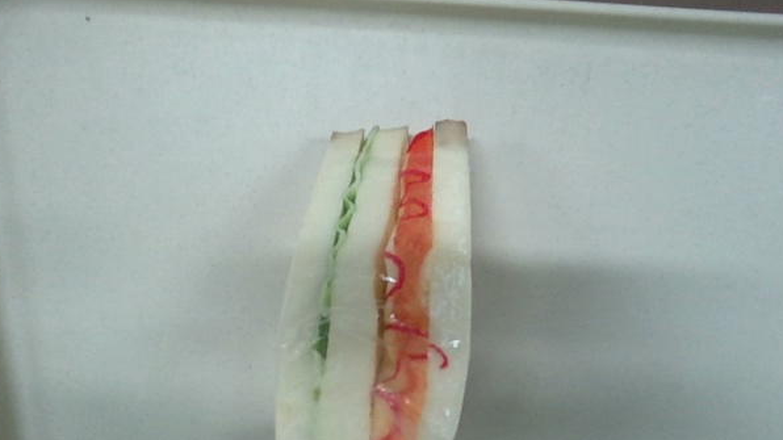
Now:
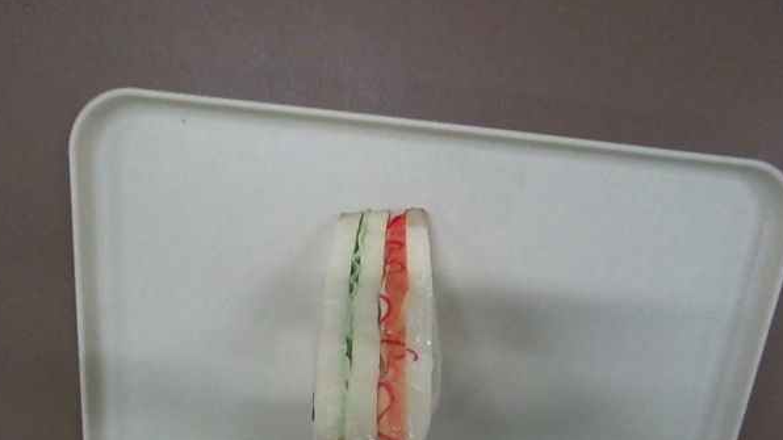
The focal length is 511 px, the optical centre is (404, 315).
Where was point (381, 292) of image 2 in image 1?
[389, 249]
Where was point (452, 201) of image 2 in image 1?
[485, 120]
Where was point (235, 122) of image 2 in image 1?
[163, 17]
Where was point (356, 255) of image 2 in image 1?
[350, 192]
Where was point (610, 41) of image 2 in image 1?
out of view
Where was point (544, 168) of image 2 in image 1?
[618, 63]
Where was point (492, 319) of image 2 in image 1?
[546, 289]
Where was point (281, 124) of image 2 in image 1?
[231, 15]
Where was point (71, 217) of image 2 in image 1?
out of view
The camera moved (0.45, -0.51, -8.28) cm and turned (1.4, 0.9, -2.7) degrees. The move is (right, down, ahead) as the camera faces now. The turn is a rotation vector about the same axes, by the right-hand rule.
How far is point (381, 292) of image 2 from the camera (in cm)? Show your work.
Same point in image 1: (389, 249)
Lens distortion: small
With the camera's turn undone = (389, 249) rotated by (-1.4, -0.9, 2.7) degrees = (384, 261)
Shift in y = 261 - 292 = -31 px
Pixels from centre = 261 - 315 = -54 px
Depth = (focal length * move down - pixels from centre * move ahead) / shift = (511 * (-0.51) - (-54) * (-8.28)) / (-31) = (-260.61 - 447.12) / (-31) = -707.73 / (-31) = 22.8 cm
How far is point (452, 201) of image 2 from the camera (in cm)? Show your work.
Same point in image 1: (485, 120)
Lens distortion: small
With the camera's turn undone = (485, 120) rotated by (-1.4, -0.9, 2.7) degrees = (485, 138)
Shift in y = 138 - 201 = -63 px
Pixels from centre = 138 - 315 = -177 px
Depth = (focal length * move down - pixels from centre * move ahead) / shift = (511 * (-0.51) - (-177) * (-8.28)) / (-63) = (-260.61 - 1465.56) / (-63) = -1726.17 / (-63) = 27.4 cm
